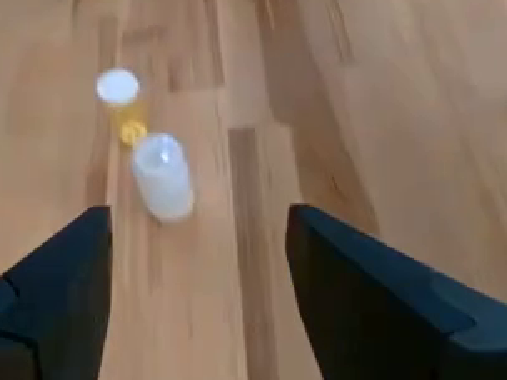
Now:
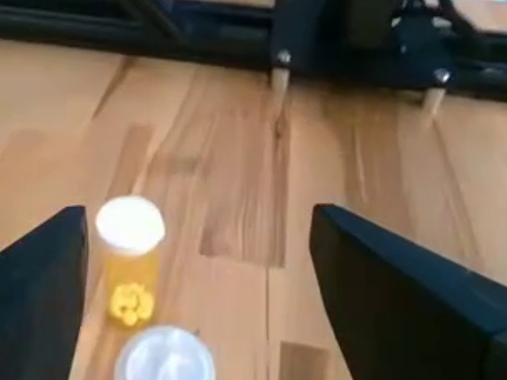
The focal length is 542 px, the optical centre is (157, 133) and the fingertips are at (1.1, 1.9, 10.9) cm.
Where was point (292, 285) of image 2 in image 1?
[232, 94]
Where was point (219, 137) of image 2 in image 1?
[165, 7]
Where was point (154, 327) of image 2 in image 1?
[147, 138]
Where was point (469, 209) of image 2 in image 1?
[344, 15]
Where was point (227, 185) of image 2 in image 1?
[177, 40]
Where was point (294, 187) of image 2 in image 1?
[223, 29]
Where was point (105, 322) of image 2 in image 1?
[120, 147]
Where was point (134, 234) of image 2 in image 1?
[122, 92]
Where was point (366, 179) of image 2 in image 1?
[272, 11]
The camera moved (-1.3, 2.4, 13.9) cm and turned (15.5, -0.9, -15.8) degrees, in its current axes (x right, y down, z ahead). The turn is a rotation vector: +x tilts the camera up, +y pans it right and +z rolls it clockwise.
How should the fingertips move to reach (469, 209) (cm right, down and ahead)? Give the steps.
Same point in image 1: (344, 15)
Lens distortion: small
Without the rotation = (344, 15) rotated by (-15.5, 0.9, 15.8) degrees = (357, 218)
Parallax in x = 357 - 469 = -112 px
Pixels from centre = 357 - 157 = 200 px
Depth = (focal length * move right - pixels from centre * move ahead) / parallax = (542 * (-1.3) - 200 * 13.9) / (-112) = (-704.6 - 2780) / (-112) = -3484.6 / (-112) = 31.1 cm
Right of the camera ≈ 18.1 cm
Down from the camera ≈ 4.4 cm
Offset = (right, down, depth) - fingertips = (18.1, 4.4, 31.1) - (1.1, 1.9, 10.9) = (17.0, 2.5, 20.2) cm
Is that point where the fingertips would close? no
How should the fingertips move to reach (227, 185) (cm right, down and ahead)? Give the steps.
Same point in image 1: (177, 40)
Lens distortion: small
Without the rotation = (177, 40) rotated by (-15.5, 0.9, 15.8) degrees = (190, 196)
Parallax in x = 190 - 227 = -37 px
Pixels from centre = 190 - 157 = 33 px
Depth = (focal length * move right - pixels from centre * move ahead) / parallax = (542 * (-1.3) - 33 * 13.9) / (-37) = (-704.6 - 458.7) / (-37) = -1163.3 / (-37) = 31.4 cm
Right of the camera = (x - centre x) * depth / focal length = (227 - 157) * 31.4 / 542 = 4.1 cm
Down from the camera = (y - centre y) * depth / focal length = (185 - 133) * 31.4 / 542 = 3.0 cm
Offset = (right, down, depth) - fingertips = (4.1, 3.0, 31.4) - (1.1, 1.9, 10.9) = (3.0, 1.1, 20.5) cm
Is that point where the fingertips would close? no
